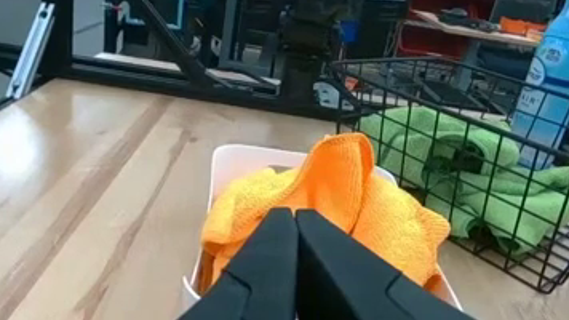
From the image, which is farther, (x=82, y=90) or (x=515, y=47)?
(x=515, y=47)

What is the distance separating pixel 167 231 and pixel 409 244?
222 mm

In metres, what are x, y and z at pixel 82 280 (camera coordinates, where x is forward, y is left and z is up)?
(0.347, 0.139, -0.083)

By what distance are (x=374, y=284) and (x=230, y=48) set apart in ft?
8.799

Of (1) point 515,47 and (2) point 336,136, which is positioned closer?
(2) point 336,136

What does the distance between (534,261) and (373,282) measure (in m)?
0.459

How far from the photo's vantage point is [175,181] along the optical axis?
1.646 feet

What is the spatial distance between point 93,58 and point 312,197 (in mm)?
622

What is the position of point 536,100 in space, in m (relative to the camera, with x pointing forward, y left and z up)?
(0.611, -0.286, 0.069)

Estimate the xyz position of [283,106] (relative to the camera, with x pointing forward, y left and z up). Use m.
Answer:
(0.743, 0.003, 0.077)

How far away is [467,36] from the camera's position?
9.309ft

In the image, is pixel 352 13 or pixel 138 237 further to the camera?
pixel 352 13

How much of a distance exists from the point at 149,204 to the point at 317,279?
0.393 metres

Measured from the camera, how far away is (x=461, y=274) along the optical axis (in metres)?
0.440

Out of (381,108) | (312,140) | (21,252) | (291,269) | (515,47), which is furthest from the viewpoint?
(515,47)

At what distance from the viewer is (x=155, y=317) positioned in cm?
32.9

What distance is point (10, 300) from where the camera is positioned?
1.041 feet

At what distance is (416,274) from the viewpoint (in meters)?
0.263

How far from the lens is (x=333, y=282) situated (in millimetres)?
76

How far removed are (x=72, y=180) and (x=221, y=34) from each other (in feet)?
7.520

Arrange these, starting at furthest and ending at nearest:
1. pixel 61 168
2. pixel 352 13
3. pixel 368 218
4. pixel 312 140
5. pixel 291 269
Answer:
pixel 312 140 → pixel 352 13 → pixel 61 168 → pixel 368 218 → pixel 291 269

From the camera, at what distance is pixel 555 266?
0.467 meters

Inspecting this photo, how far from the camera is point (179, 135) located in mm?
609
